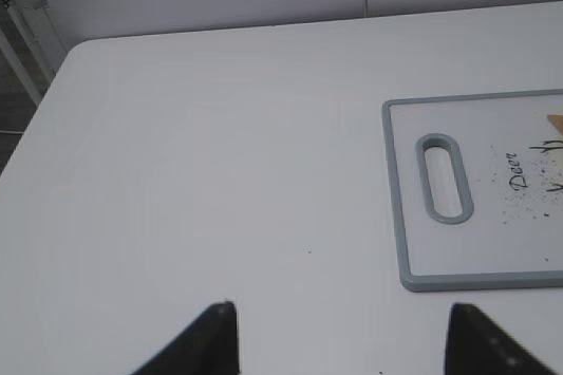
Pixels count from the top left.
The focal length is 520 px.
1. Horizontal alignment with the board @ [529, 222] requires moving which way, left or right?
Right.
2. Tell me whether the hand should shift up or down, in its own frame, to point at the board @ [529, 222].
Down.
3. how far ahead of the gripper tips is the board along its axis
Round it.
12 inches.
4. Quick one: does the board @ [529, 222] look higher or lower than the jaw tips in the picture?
Higher.
